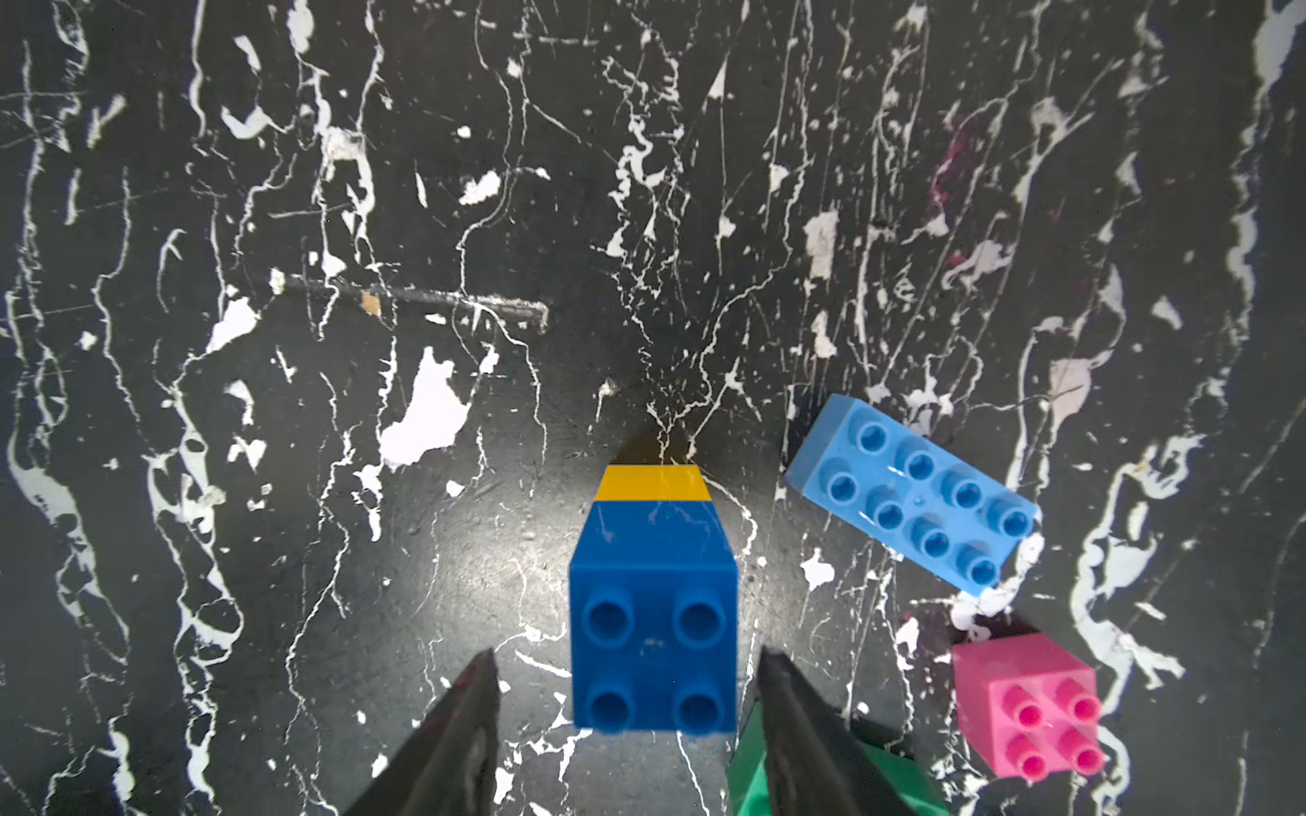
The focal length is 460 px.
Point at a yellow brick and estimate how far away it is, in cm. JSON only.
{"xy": [654, 484], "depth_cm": 13.4}
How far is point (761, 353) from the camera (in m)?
0.153
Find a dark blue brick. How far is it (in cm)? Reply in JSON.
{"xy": [654, 622], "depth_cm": 8.2}
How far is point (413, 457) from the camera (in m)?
0.162
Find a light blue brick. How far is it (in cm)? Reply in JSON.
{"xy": [911, 492], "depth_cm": 13.8}
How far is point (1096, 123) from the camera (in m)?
0.140
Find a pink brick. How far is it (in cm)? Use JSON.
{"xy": [1024, 707], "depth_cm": 13.9}
